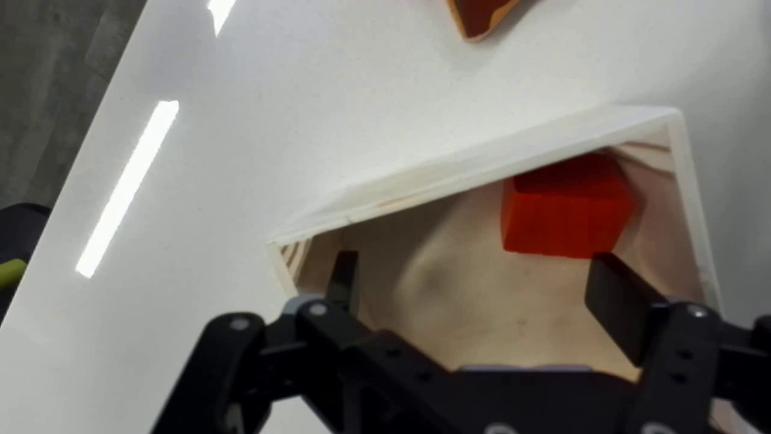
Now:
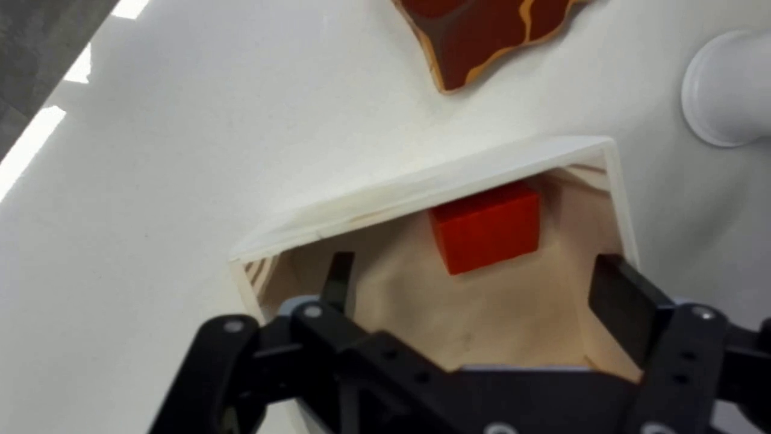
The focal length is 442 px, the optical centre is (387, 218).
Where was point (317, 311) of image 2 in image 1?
on the gripper
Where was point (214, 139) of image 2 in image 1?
[246, 113]
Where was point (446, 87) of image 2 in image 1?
[468, 33]
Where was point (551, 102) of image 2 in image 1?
[598, 37]
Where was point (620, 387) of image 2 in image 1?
on the gripper
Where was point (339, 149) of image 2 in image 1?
[364, 112]
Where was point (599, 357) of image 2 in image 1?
hidden
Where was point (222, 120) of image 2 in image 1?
[252, 94]
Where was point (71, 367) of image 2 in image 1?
[152, 326]
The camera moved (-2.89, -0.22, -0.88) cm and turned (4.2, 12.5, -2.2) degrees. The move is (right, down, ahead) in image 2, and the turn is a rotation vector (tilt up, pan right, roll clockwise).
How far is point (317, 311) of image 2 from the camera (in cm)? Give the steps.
Same point in image 1: it moves with the camera, so can't triangulate
Estimated depth: about 11.5 cm
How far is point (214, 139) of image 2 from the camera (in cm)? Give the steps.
Same point in image 1: (246, 113)
Lens distortion: small
With the camera's turn undone = (246, 113) rotated by (-4.2, -12.5, 2.2) degrees = (137, 130)
Shift in x = 137 - 214 = -77 px
Pixels from centre = 137 - 387 = -250 px
Depth = (focal length * move right - pixels from centre * move ahead) / shift = (442 * (-2.89) - (-250) * (-0.88)) / (-77) = (-1277.38 - 220) / (-77) = -1497.38 / (-77) = 19.4 cm
